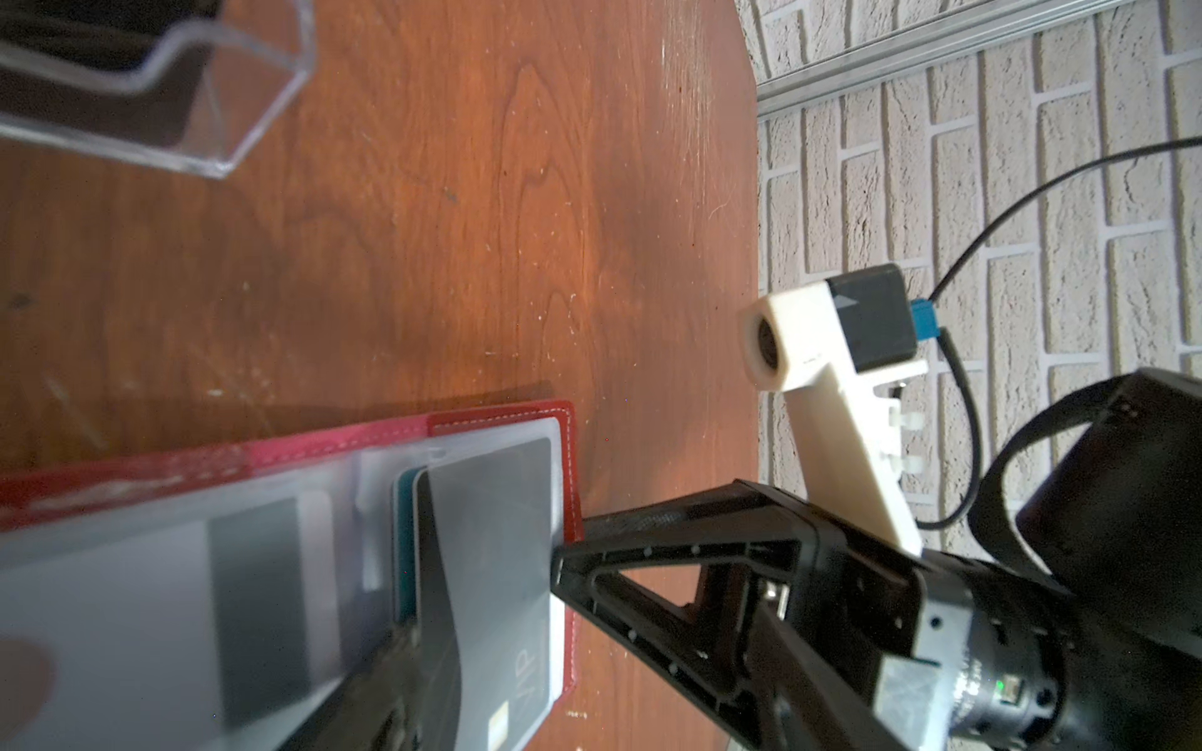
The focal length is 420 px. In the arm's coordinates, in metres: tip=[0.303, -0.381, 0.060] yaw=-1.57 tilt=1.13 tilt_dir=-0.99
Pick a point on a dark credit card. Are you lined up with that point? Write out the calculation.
Dark credit card: at (494, 552)
Spot straight below the gripper: (468, 601)
Gap right in the picture ~ 0.010 m
Gap up in the picture ~ 0.009 m
Picture right, in the arm's axes = (cos(yaw), sin(yaw)) = (cos(-1.57), sin(-1.57)) = (0.001, -1.000)
Picture up, in the arm's axes = (-sin(yaw), cos(yaw)) = (1.000, 0.001)
Move = gap right * picture right + gap up * picture up = 0.010 * (0.001, -1.000) + 0.009 * (1.000, 0.001) = (0.009, -0.010) m
New position = tip + move = (0.303, -0.381) + (0.009, -0.010) = (0.312, -0.391) m
Length of the move = sqrt(0.009**2 + (-0.010)**2) = 0.013 m
Lined up (within 0.02 m)? 0.013 < 0.02, so yes
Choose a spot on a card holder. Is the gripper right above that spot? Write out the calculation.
Card holder: at (508, 415)
Spot straight below the gripper: (468, 601)
Gap right in the picture ~ 0.019 m
Gap up in the picture ~ 0.046 m
Picture right, in the arm's axes = (cos(yaw), sin(yaw)) = (cos(-1.57), sin(-1.57)) = (0.001, -1.000)
Picture up, in the arm's axes = (-sin(yaw), cos(yaw)) = (1.000, 0.001)
Move = gap right * picture right + gap up * picture up = 0.019 * (0.001, -1.000) + 0.046 * (1.000, 0.001) = (0.046, -0.019) m
New position = tip + move = (0.303, -0.381) + (0.046, -0.019) = (0.349, -0.400) m
Length of the move = sqrt(0.046**2 + (-0.019)**2) = 0.050 m
Lined up (within 0.02 m)? 0.050 >= 0.02, so no
